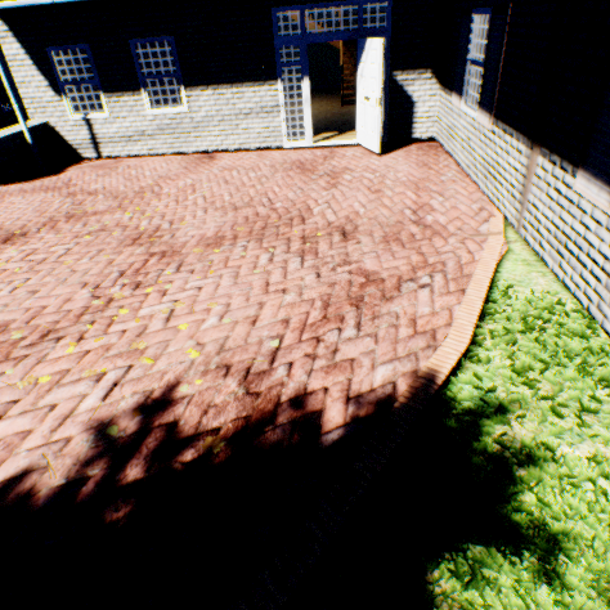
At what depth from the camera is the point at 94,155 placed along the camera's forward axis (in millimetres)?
10391

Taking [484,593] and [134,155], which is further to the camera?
[134,155]

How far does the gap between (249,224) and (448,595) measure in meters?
5.11

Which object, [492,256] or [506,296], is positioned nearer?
[506,296]

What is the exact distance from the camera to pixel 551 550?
229 cm

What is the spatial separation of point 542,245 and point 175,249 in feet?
15.1

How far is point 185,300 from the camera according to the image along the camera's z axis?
4.45 m

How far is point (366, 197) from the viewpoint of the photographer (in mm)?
6979

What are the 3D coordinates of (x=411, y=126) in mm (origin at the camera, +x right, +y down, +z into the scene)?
(2516, -4255, 9591)

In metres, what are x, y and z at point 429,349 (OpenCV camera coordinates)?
(1.08, 0.38, 3.67)

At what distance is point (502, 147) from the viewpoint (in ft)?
19.1

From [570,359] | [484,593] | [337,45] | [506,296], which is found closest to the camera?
[484,593]

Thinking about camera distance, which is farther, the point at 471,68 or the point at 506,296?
the point at 471,68

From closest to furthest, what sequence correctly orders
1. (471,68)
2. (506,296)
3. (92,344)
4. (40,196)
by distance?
(92,344) < (506,296) < (471,68) < (40,196)

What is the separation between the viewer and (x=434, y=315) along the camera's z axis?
407cm

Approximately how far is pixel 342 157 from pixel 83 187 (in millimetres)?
5642

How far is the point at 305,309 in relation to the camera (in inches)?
167

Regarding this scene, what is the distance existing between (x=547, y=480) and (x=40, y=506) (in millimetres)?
3118

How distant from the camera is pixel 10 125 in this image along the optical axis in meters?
12.1

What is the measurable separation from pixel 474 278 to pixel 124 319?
3751 mm

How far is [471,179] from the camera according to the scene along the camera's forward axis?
7224 millimetres

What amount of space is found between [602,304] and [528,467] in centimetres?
193

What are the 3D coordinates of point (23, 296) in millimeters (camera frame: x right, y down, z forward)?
(-3208, -103, 4622)
